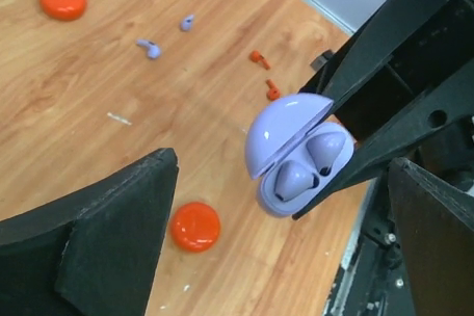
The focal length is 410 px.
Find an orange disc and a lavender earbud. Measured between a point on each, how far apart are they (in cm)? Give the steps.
Orange disc: at (194, 222), depth ≈ 39.4 cm
Lavender earbud: at (323, 147), depth ≈ 16.5 cm
Difference across the image ≈ 13.8 cm
Depth difference = 39.4 − 16.5 = 22.9 cm
Distance = √(difference across the image² + depth difference²) = √(13.8² + 22.9²) = 26.7 cm
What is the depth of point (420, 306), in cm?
11.0
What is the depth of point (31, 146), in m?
0.381
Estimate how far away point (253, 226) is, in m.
0.441
